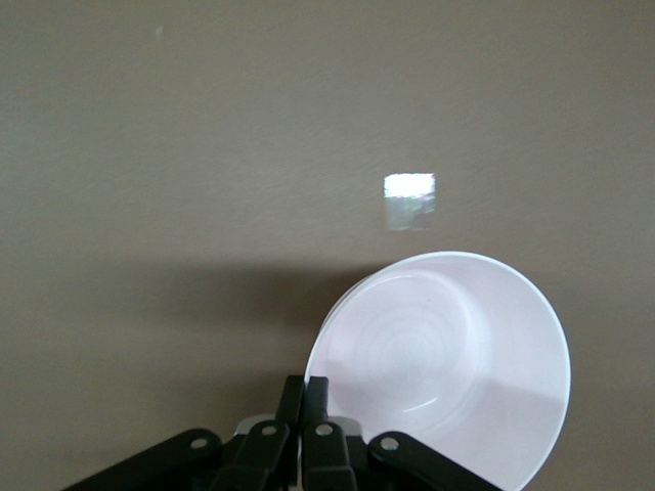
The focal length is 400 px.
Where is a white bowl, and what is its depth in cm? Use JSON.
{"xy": [442, 350], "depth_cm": 21.0}
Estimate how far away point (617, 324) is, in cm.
21.9
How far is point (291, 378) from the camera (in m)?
0.157
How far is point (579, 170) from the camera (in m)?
0.215
